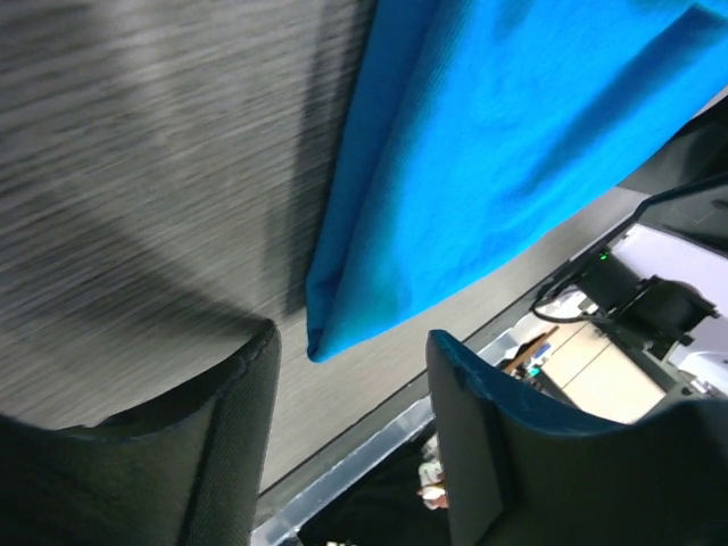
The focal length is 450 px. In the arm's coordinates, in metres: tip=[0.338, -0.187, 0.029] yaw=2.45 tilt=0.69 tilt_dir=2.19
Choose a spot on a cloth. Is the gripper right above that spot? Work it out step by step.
Cloth: at (498, 113)
Spot straight below the gripper: (355, 330)
Error right in the picture ≈ 0.052 m
Error up in the picture ≈ 0.059 m
Picture right, in the arm's axes = (cos(yaw), sin(yaw)) = (cos(2.45), sin(2.45)) = (-0.770, 0.638)
Picture up, in the arm's axes = (-sin(yaw), cos(yaw)) = (-0.638, -0.770)
Move = error right × picture right + error up × picture up = 0.052 × (-0.770, 0.638) + 0.059 × (-0.638, -0.770) = (-0.078, -0.012) m
Target = tip + move = (0.338, -0.187) + (-0.078, -0.012) = (0.260, -0.199) m
Length of the move = √((-0.078)² + (-0.012)²) = 0.079 m
Lined up (within 0.02 m)? 0.079 ≥ 0.02, so no
